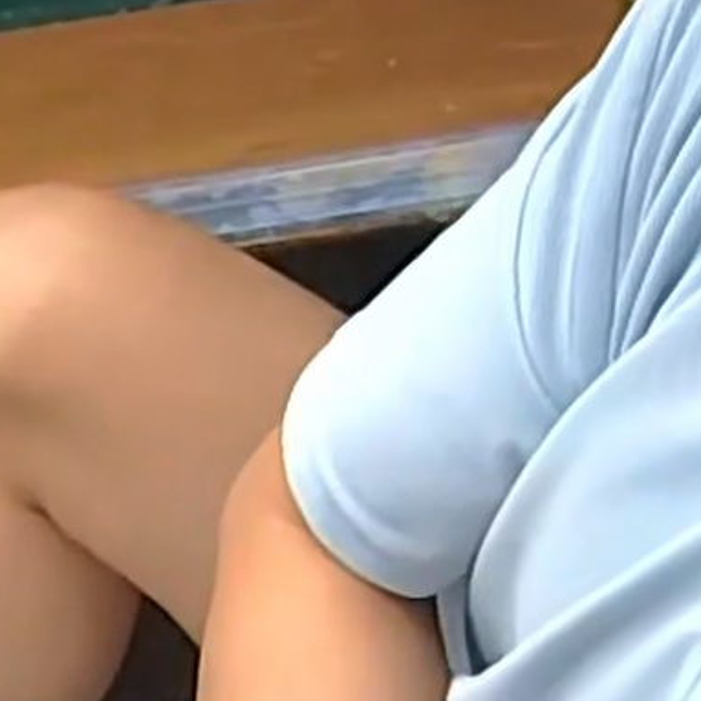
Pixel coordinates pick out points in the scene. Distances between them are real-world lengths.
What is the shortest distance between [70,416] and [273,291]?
0.096m

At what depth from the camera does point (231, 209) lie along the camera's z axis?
59.6 cm

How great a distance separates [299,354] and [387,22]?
0.190 meters

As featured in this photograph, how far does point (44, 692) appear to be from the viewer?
625mm

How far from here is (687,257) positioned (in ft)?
0.910

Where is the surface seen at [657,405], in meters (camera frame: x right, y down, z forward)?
(0.060, 0.010, 0.282)

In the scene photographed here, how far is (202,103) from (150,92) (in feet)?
0.082

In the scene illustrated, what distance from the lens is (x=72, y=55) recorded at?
2.074 ft

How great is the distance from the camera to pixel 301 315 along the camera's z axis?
1.785 ft

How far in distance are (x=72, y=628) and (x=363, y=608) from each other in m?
0.240

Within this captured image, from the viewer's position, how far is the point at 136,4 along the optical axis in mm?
645

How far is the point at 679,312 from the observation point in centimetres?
27.9

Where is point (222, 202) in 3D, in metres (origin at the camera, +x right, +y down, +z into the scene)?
(-0.056, -0.064, 0.596)

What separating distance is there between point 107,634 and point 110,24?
280 mm

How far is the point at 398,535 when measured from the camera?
386 millimetres

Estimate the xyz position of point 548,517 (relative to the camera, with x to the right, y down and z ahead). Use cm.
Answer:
(4.4, 3.7, 32.1)

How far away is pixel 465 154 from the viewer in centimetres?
60.0

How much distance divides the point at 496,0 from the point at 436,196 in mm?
110
